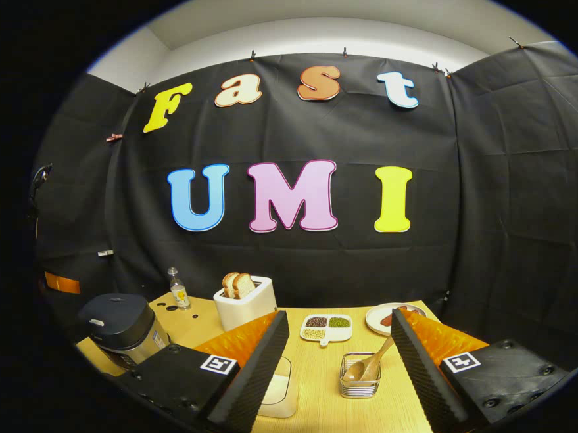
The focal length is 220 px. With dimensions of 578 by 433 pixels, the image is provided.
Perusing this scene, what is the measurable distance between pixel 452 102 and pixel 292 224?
44.97 inches

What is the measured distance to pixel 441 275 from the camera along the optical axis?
764mm

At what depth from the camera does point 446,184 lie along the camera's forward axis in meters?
0.756

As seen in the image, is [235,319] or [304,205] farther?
[304,205]

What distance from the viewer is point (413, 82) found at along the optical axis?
0.774 m

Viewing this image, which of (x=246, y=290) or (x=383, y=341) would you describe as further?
(x=246, y=290)

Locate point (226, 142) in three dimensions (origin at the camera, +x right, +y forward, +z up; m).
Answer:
(-0.300, 0.883, 0.370)

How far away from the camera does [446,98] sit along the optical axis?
74.4 cm

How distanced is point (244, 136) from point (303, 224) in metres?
0.509

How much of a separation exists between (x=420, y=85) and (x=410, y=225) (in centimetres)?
88.5

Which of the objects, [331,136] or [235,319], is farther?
[331,136]

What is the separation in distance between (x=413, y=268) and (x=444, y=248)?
18.6 cm

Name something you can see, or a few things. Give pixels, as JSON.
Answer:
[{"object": "holder", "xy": [359, 393]}, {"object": "cooker", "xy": [118, 326]}]

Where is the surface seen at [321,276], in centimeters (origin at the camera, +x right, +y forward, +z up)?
(12.9, 84.0, -28.2)

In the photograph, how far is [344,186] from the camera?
82.4 cm

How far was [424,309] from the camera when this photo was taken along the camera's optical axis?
1.822ft

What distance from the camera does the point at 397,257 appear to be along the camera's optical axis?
793 mm

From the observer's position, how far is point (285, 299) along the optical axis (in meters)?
0.864
